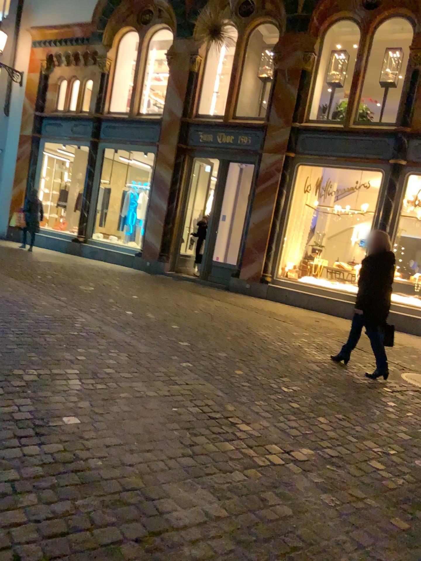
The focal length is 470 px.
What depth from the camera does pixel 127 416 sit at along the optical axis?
3.01 meters

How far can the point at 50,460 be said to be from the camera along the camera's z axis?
7.57ft

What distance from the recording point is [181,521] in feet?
6.68

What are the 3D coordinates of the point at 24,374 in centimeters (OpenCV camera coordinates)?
(-133, 72, 334)

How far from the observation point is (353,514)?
2363mm

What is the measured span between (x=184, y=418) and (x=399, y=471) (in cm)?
142

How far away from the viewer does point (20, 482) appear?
2.08 metres

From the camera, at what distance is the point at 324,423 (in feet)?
11.6

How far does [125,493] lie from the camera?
2158mm

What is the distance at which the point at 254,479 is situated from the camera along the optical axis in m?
2.51

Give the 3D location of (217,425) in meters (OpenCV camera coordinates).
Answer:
(0.05, 1.02, 3.15)

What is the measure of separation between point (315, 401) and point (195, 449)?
161cm

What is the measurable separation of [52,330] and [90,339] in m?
0.37

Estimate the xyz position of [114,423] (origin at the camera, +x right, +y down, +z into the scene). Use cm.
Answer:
(-59, 92, 287)

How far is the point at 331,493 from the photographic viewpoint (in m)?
2.54
